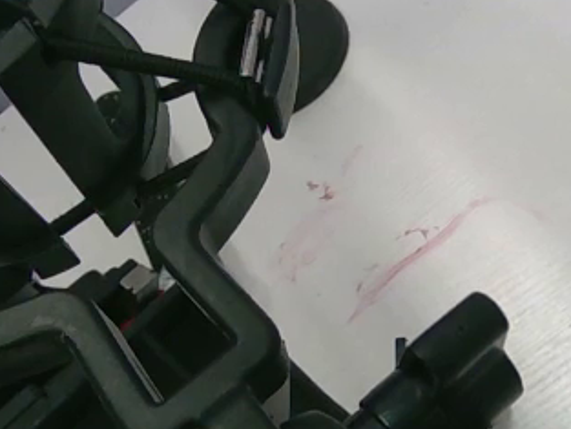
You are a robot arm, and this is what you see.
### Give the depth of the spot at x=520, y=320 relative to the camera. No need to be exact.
Roughly 38 centimeters from the viewpoint.

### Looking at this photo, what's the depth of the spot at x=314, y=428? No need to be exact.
About 9 centimeters.

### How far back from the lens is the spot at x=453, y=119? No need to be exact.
46 centimeters, roughly.

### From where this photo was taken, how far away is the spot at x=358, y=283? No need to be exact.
44 centimeters, roughly.

